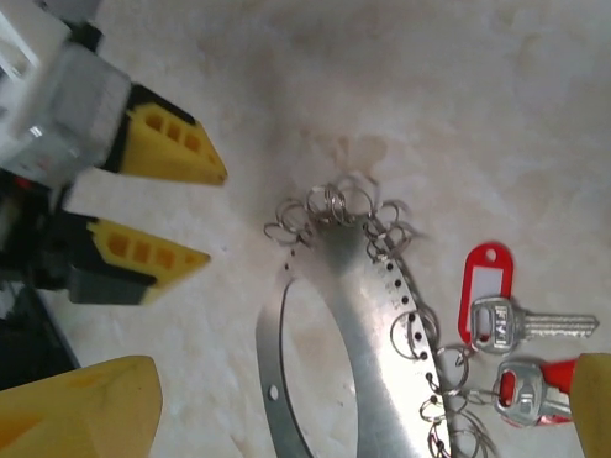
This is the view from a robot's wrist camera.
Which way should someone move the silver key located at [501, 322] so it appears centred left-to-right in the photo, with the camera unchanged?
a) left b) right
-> a
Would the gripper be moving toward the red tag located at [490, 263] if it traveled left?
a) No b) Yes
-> a
